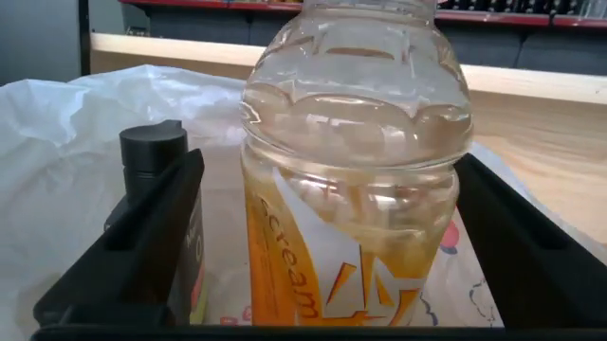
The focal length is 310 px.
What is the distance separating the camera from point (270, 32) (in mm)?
1817

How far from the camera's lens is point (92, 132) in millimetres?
183

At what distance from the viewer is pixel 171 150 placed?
15.6 centimetres

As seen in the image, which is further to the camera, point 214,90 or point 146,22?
point 146,22

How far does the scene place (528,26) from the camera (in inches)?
56.09

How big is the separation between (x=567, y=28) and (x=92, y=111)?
6.181 ft

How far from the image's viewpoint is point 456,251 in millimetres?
215

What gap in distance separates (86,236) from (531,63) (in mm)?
1991

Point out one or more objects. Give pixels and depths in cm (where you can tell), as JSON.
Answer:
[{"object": "crumpled white plastic shopping bag", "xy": [57, 142], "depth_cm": 17.4}, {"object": "black flip cap", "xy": [152, 155], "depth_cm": 15.4}, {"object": "plastic bottle", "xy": [356, 189]}]

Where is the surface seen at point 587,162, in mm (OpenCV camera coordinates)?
(309, -8, 337)

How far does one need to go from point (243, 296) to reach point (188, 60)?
25.0 centimetres

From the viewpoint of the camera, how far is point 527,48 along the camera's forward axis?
1.55 metres

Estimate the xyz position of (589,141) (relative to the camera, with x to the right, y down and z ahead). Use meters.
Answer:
(0.304, -0.030, 0.330)

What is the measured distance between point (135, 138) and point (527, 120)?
1.254 feet

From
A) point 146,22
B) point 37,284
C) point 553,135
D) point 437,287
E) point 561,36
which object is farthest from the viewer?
point 146,22

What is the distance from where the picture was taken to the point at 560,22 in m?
1.33

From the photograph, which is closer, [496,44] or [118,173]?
[118,173]

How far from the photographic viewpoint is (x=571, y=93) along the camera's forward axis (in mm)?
232
